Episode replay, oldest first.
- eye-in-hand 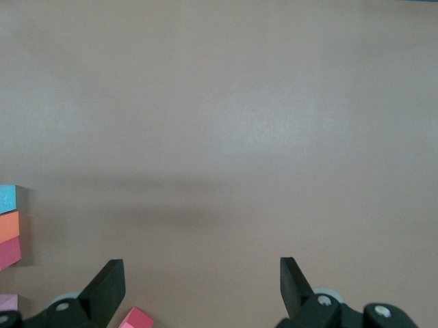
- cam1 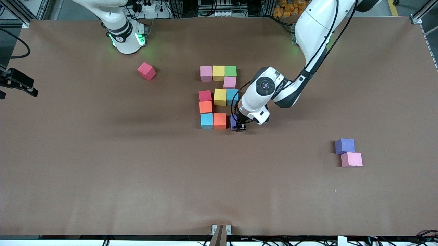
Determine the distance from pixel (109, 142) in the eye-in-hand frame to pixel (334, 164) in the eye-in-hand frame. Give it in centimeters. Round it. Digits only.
53

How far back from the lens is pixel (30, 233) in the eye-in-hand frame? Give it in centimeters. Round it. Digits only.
63

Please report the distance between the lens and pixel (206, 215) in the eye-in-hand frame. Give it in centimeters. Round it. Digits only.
63

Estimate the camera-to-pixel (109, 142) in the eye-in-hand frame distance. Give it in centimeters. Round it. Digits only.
62

